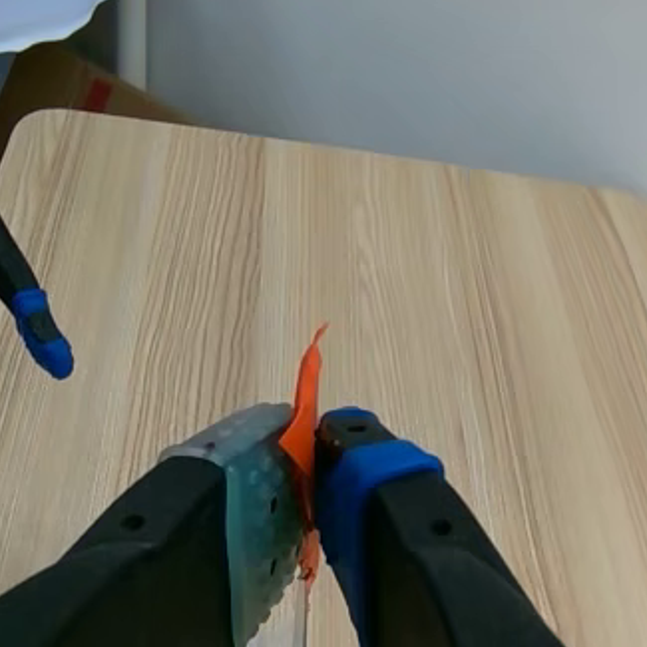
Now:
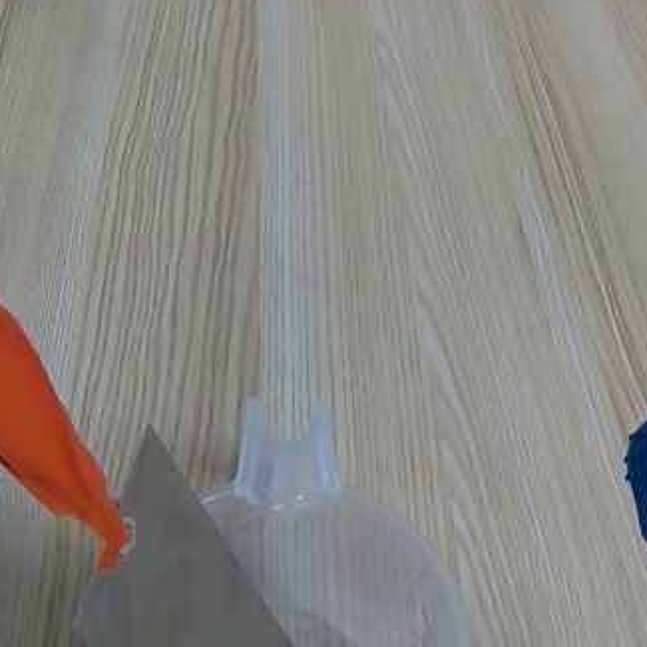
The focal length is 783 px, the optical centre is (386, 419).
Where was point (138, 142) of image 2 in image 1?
[161, 342]
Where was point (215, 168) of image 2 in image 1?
[222, 368]
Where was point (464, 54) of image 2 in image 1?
[428, 273]
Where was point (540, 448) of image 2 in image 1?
hidden
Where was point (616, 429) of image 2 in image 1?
hidden
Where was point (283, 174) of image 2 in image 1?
[276, 377]
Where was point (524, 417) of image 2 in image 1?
hidden
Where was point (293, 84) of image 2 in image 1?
[288, 294]
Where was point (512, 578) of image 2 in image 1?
out of view
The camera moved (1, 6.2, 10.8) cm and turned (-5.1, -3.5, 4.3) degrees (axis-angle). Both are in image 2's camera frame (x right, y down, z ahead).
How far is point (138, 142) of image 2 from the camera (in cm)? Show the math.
Same point in image 1: (161, 342)
Lens distortion: small
Corrected for the turn = (161, 342) rotated by (5.1, 3.5, -4.3) degrees = (202, 288)
Disparity in y = 288 - 142 = 146 px
Pixels from centre = 288 - 419 = -131 px
Depth = (focal length * move down - pixels from centre * move ahead) / disparity = (783 * 6.2 - (-131) * 10.8) / 146 = (4854.6 - (-1414.8)) / 146 = 6269.4 / 146 = 42.9 cm
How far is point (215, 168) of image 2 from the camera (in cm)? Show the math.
Same point in image 1: (222, 368)
Lens distortion: small
Corrected for the turn = (222, 368) rotated by (5.1, 3.5, -4.3) degrees = (264, 309)
Disparity in y = 309 - 168 = 141 px
Pixels from centre = 309 - 419 = -110 px
Depth = (focal length * move down - pixels from centre * move ahead) / disparity = (783 * 6.2 - (-110) * 10.8) / 141 = (4854.6 - (-1188)) / 141 = 6042.6 / 141 = 42.9 cm
